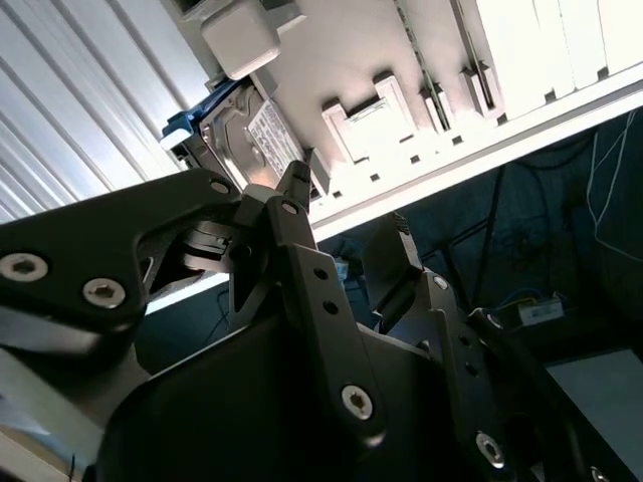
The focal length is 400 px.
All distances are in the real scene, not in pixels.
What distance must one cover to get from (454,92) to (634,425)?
1.625m

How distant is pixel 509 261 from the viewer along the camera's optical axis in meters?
1.391

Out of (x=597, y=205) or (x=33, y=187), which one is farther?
(x=597, y=205)

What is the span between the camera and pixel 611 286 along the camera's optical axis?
1442 millimetres

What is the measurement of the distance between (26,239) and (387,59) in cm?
30.1

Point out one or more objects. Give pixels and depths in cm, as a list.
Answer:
- disk [246, 136]: 24.3 cm

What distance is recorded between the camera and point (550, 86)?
32.3 centimetres

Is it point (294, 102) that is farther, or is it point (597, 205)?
point (597, 205)

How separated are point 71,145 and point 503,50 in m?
0.388

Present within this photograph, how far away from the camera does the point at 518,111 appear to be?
0.335 metres

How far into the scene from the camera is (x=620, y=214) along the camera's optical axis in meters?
1.285

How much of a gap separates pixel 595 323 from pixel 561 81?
157.7cm

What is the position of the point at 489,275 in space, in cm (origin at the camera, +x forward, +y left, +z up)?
(142.6, -61.2, -13.2)

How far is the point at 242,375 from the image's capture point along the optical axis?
0.068m

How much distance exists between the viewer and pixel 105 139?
36.7 centimetres

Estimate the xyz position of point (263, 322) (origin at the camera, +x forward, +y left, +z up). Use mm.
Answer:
(82, 12, -17)

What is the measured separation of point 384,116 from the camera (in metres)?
0.325
